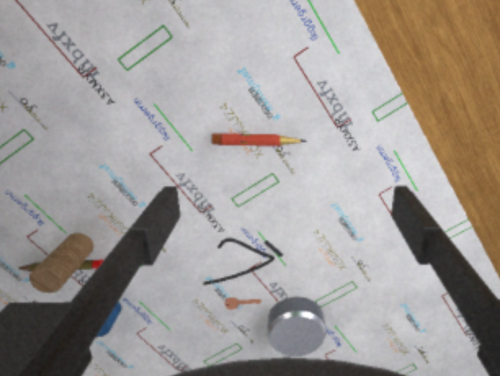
End effector frame, image vertical: up or down toward the cylinder at 61,264?
=> For the fingers to point right at the cylinder at 61,264, the wrist-cam view says move down.
the key at 236,303 or the marker at 252,139 closer to fingers
=> Out of the key at 236,303 and the marker at 252,139, the TCP is closer to the marker.
Is the can at 296,326 less than 8 inches from where the fingers end? Write 1 for yes and 0 for no.
=> 0
Compute the x-y correction (tool frame, no approach) needed to point the gripper at pixel 219,231.
=> The planar move that aligns the end effector with pixel 219,231 is 4 inches to the left and 7 inches down.
Side of the cylinder at 61,264 with respect to the end effector: left or right?
=> To reach the cylinder at 61,264, the hand has to go left.
